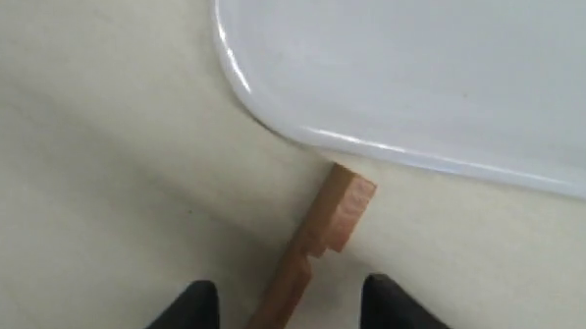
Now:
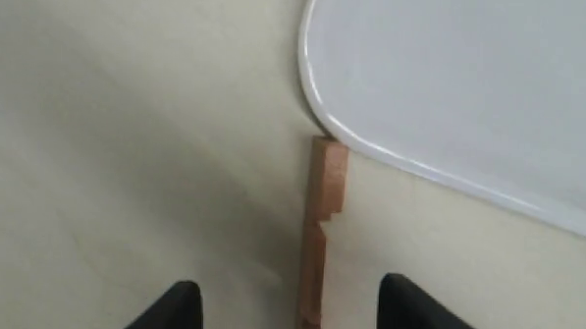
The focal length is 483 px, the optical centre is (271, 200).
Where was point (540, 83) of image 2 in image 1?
[504, 33]
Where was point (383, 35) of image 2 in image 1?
[312, 8]
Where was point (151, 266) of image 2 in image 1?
[94, 309]
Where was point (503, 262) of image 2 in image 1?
[500, 246]
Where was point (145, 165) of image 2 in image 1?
[69, 195]
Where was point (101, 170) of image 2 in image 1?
[20, 208]
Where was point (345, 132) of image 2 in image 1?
[286, 122]
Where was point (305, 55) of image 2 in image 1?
[226, 43]
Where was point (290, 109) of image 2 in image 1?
[221, 107]
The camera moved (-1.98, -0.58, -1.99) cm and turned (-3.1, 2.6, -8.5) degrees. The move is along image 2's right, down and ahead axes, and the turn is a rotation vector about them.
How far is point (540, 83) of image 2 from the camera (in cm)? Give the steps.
In image 1: (504, 33)
Lens distortion: small
With the camera's turn undone = (504, 33) rotated by (3.1, -2.6, 8.5) degrees = (505, 42)
Disparity in y = 42 - 83 = -41 px
Pixels from centre = 42 - 200 = -158 px
Depth = (focal length * move down - pixels from centre * move ahead) / disparity = (483 * (-0.58) - (-158) * (-1.99)) / (-41) = (-280.14 - 314.42) / (-41) = -594.56 / (-41) = 14.5 cm
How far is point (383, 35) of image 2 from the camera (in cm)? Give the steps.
In image 1: (312, 8)
Lens distortion: small
With the camera's turn undone = (312, 8) rotated by (3.1, -2.6, 8.5) degrees = (321, -15)
Disparity in x = 321 - 383 = -62 px
Pixels from centre = 321 - 271 = 50 px
Depth = (focal length * move right - pixels from centre * move ahead) / disparity = (483 * (-1.98) - 50 * (-1.99)) / (-62) = (-956.34 - (-99.5)) / (-62) = -856.84 / (-62) = 13.8 cm
